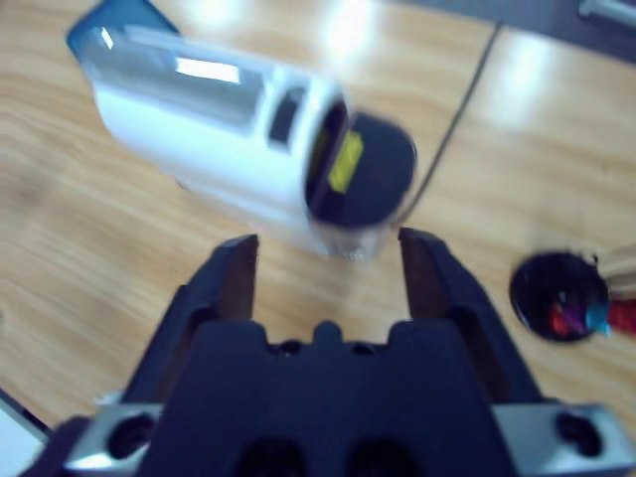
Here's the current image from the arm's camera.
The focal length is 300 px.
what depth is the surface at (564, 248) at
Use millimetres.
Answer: 369 millimeters or so.
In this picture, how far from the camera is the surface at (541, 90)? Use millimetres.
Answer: Roughly 414 millimeters from the viewpoint.
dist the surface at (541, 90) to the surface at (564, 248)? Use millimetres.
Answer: 230 millimeters
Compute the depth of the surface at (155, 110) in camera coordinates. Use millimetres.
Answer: Looks like 226 millimeters.
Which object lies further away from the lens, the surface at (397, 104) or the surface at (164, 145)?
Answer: The surface at (397, 104) is further away.
